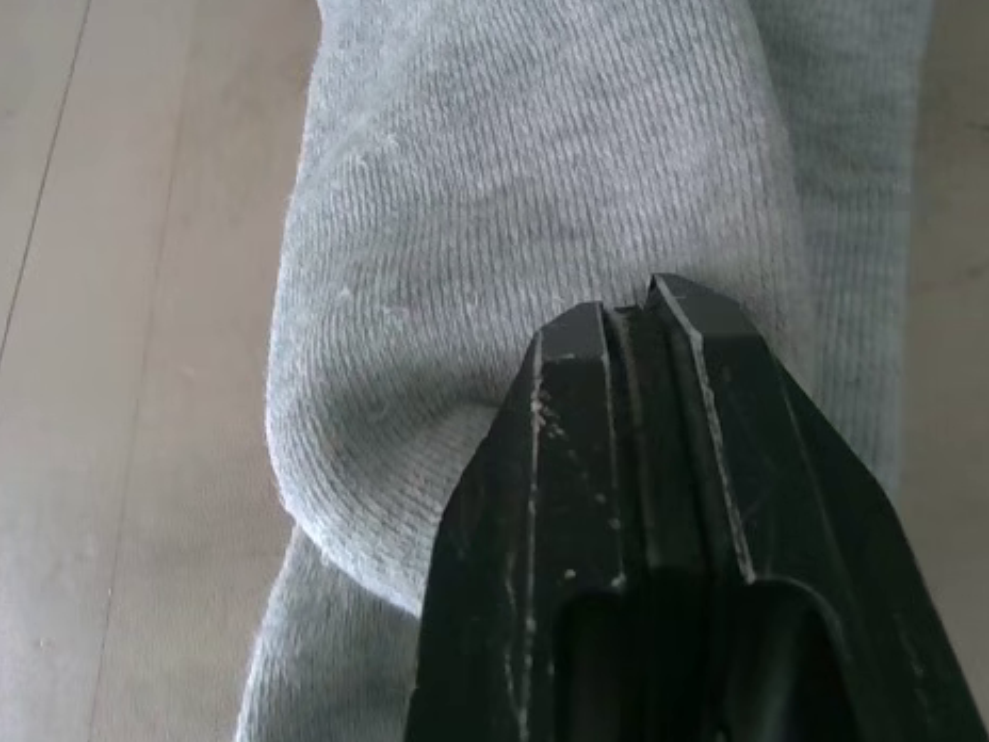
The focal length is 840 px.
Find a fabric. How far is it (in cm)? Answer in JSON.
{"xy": [625, 11], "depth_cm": 11.0}
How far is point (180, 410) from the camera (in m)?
0.152
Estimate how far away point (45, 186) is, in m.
0.181
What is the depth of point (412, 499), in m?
0.092
